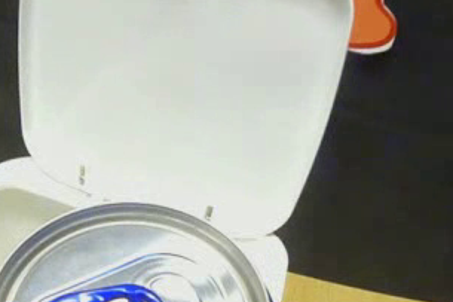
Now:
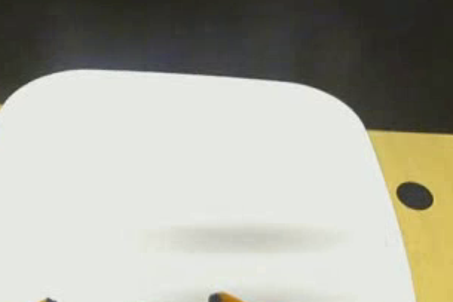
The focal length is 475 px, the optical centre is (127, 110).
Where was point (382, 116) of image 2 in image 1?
[378, 280]
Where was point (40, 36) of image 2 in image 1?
hidden
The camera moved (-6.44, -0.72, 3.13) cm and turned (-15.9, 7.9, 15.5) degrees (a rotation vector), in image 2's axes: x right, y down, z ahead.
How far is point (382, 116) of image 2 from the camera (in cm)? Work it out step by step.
Same point in image 1: (378, 280)
Lens distortion: too large to triangulate
Depth by eye ≈ 57.5 cm
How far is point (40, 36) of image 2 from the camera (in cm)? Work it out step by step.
Same point in image 1: hidden, so can't triangulate
Depth by eye ≈ 57.0 cm
